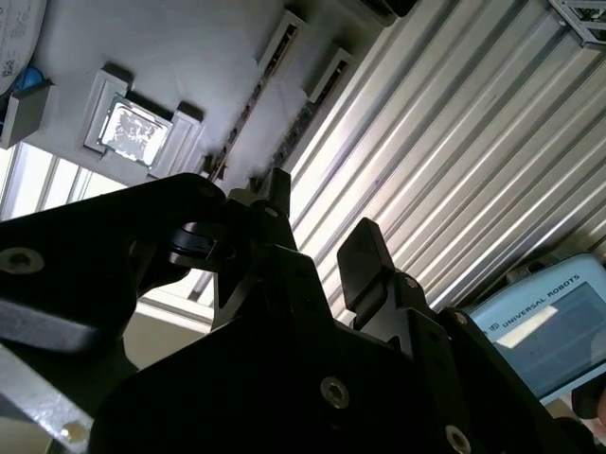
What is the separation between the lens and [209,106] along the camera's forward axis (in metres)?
0.246

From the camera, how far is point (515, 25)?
0.244 meters

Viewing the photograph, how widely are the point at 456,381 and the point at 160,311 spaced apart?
1.041 ft

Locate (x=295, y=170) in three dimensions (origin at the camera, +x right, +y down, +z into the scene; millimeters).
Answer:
(-5, -42, 283)

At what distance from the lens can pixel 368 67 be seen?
0.249 meters

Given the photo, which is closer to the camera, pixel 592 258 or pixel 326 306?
pixel 326 306

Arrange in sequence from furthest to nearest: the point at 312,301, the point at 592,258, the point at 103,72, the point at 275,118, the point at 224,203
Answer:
the point at 592,258, the point at 275,118, the point at 103,72, the point at 224,203, the point at 312,301

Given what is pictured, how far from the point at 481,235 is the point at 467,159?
8.2 cm

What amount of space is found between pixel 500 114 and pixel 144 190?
27.2 cm

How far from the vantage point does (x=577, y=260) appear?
32.4 cm

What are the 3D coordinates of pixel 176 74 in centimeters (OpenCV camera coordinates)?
(-7.8, -9.5, 23.3)

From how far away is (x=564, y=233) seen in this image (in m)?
0.350

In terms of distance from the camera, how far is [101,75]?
0.719 ft

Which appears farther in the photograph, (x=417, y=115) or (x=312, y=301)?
(x=417, y=115)

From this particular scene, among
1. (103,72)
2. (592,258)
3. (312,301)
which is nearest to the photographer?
(312,301)

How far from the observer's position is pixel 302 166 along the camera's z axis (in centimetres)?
28.2

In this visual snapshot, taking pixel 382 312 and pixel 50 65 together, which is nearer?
pixel 382 312

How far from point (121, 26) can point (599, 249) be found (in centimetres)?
44.9

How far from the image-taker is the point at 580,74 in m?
0.267

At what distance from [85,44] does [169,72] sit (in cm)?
4.8

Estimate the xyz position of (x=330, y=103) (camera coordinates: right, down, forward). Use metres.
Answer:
(0.020, -0.083, 0.253)

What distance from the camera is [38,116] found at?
22.9 cm

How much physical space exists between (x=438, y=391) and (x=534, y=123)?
0.932 feet
